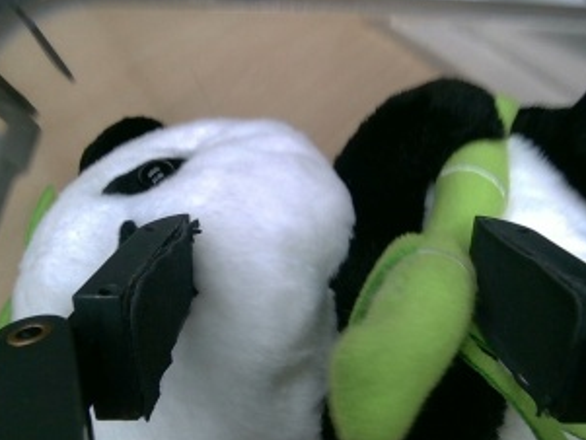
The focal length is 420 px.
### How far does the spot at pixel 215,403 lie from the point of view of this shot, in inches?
About 3.7 inches.

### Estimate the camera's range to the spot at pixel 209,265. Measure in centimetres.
About 9.4 centimetres.

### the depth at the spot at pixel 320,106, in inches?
About 10.6 inches.

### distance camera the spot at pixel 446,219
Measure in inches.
About 4.4 inches.

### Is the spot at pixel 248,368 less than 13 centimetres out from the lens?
Yes.

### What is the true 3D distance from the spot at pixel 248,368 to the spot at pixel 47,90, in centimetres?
About 11.8 centimetres.

